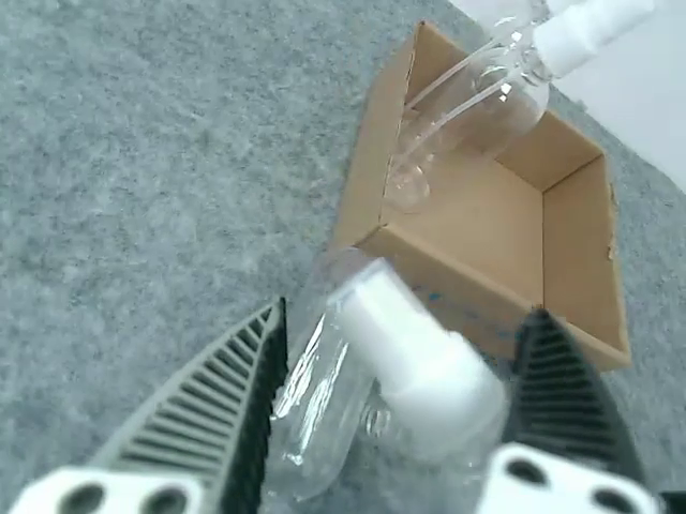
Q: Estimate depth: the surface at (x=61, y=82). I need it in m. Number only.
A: 0.193
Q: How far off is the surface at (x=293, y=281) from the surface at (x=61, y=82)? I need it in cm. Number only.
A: 12.1
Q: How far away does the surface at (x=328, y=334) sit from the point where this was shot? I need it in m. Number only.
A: 0.200
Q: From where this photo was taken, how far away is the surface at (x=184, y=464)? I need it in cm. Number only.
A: 8.1
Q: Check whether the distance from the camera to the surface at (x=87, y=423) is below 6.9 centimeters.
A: no
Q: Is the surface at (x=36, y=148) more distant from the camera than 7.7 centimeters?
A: yes
